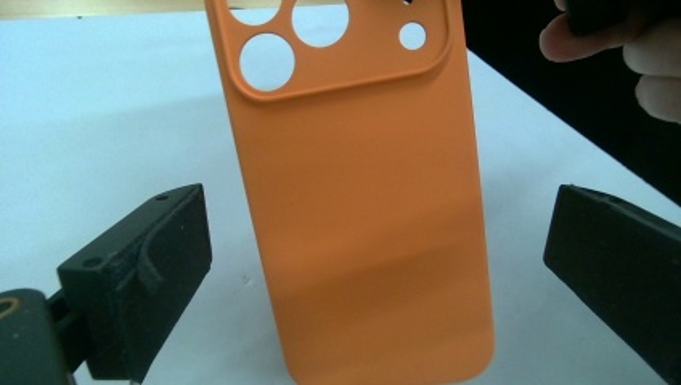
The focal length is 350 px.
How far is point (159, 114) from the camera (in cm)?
23.0
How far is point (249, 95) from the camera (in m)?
0.103
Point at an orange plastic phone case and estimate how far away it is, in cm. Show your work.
Location: (355, 138)
Opposite edges: (248, 199), (477, 175)
Span in the image = √((477 - 248)² + (199 - 175)²) = 230 px
Physical span ≈ 7.2 cm
Depth = focal length · physical span / span in the image = 350 · 7.2 / 230 = 11.0 cm
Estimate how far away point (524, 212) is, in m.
0.277
